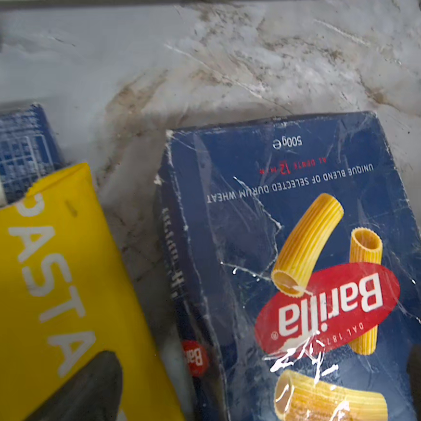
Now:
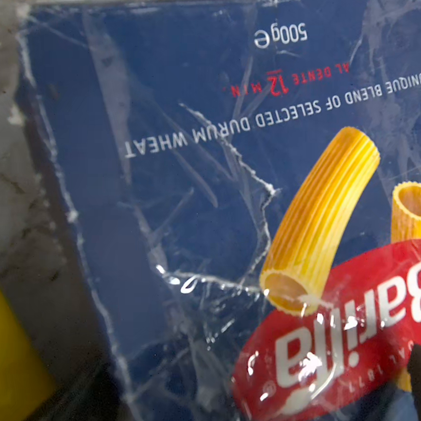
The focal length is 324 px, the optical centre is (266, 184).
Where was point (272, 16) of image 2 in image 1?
[282, 132]
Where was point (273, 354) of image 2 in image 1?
[277, 316]
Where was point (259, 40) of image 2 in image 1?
[275, 145]
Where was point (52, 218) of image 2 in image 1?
[139, 242]
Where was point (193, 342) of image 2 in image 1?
[235, 302]
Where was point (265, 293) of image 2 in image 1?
[273, 282]
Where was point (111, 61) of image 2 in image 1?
[203, 156]
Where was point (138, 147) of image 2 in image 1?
[213, 198]
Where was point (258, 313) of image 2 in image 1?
[270, 292]
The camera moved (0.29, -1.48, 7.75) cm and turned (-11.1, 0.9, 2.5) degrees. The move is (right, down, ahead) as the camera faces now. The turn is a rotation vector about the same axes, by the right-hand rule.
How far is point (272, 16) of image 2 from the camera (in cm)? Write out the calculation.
In image 1: (282, 132)
Lens distortion: small, but non-square pixels can throw off triangulation
Depth by eye ~ 10.1 cm
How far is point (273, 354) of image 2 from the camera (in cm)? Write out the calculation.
In image 1: (277, 316)
Lens distortion: small, but non-square pixels can throw off triangulation
Depth by eye ~ 8.8 cm
